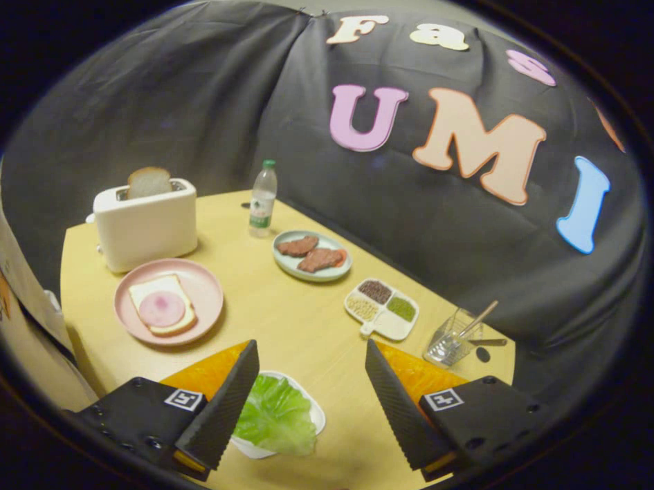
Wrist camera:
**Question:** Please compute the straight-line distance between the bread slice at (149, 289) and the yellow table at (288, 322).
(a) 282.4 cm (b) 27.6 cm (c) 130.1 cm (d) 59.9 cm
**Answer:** (b) 27.6 cm

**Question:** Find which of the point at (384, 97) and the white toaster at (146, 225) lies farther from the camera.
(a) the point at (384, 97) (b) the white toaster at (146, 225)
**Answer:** (a) the point at (384, 97)

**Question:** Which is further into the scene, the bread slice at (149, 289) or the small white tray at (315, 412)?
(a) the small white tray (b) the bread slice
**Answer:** (b) the bread slice

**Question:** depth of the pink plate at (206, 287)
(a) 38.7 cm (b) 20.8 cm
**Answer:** (a) 38.7 cm

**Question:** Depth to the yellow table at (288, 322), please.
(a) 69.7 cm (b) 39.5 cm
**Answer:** (b) 39.5 cm

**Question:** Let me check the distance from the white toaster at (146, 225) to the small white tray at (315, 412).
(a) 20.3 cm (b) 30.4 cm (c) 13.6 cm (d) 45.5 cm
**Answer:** (d) 45.5 cm

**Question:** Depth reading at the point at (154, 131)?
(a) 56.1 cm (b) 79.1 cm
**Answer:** (a) 56.1 cm

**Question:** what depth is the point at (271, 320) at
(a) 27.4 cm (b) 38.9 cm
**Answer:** (b) 38.9 cm

